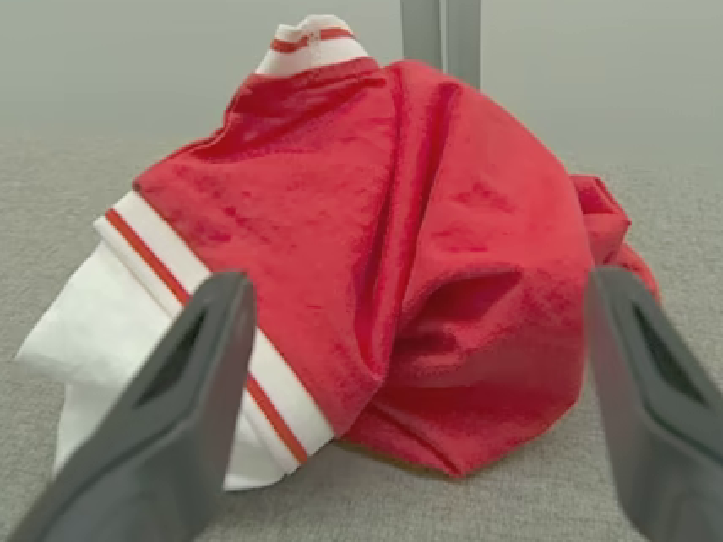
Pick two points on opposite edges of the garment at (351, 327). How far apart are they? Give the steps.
Real size ≈ 14.5 cm
Endpoints: (132, 188), (527, 440)
Apparent size = sqrt((527 - 132)^2 + (440 - 188)^2) = 469 px
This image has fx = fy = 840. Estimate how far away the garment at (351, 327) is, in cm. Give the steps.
Depth = focal length * real size / apparent size = 840 * 14.5 / 469 = 26.0 cm
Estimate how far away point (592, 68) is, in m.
0.783
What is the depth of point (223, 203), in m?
0.252
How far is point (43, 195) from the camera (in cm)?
46.4
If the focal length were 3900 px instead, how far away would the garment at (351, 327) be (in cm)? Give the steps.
Depth = focal length * real size / apparent size = 3900 * 14.5 / 469 = 120.6 cm
